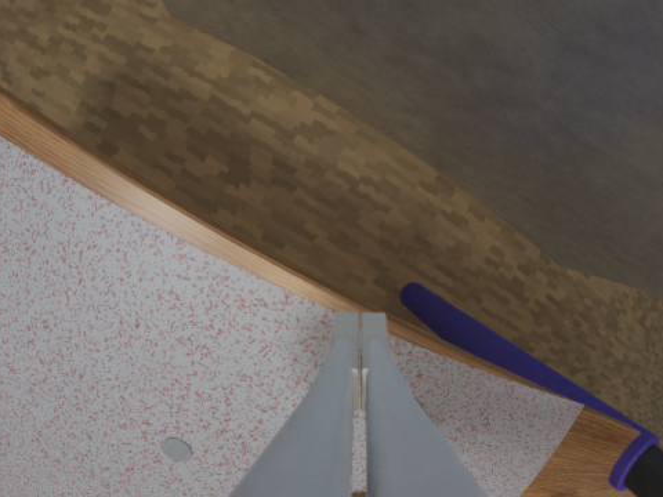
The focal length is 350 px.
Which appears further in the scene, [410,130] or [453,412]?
[410,130]

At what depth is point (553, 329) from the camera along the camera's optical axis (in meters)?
1.264

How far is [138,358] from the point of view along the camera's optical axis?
0.178 meters

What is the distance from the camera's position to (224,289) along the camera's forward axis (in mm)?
180

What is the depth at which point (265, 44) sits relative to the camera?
81.2 centimetres

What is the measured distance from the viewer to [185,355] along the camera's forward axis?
7.18 inches

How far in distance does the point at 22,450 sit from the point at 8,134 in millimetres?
236

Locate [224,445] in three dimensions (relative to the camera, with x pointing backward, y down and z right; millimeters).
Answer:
(-194, 124, -71)

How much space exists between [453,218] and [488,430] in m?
0.971

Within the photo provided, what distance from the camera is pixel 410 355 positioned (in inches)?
7.95

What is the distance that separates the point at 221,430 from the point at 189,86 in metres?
1.026

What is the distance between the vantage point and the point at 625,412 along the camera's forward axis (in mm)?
1501

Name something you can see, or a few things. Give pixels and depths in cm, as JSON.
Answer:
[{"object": "coin", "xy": [176, 449], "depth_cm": 18.8}]

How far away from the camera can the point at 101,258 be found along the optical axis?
0.550 feet

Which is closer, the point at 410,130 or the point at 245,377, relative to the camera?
the point at 245,377

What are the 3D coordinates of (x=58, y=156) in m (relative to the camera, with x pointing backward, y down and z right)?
(-0.155, -0.051, -0.157)

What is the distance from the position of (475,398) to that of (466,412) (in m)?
0.012
